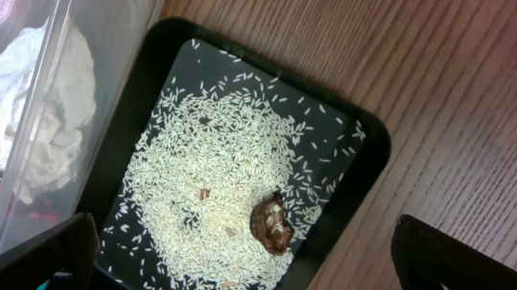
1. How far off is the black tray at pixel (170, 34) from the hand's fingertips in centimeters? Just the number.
18.3
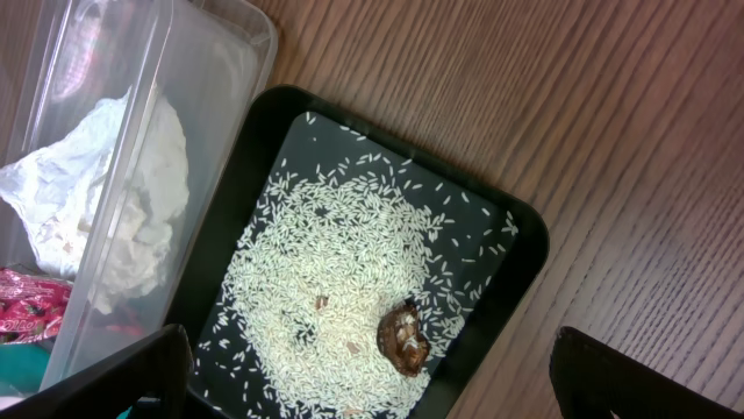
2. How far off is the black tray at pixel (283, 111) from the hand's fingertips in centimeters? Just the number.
18.9
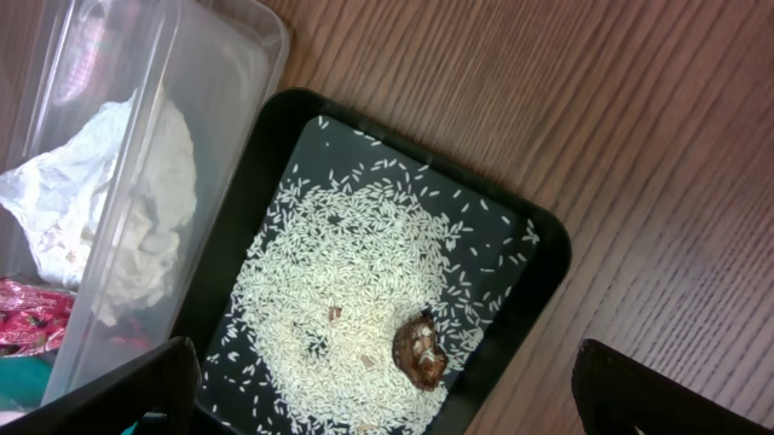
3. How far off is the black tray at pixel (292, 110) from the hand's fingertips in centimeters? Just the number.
18.3
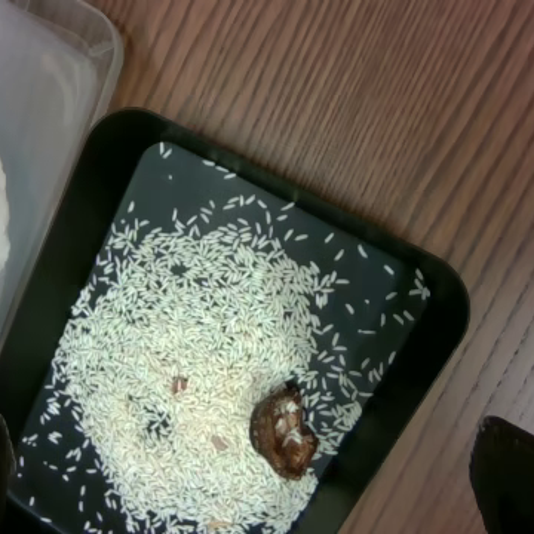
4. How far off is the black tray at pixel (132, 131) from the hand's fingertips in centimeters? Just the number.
18.4
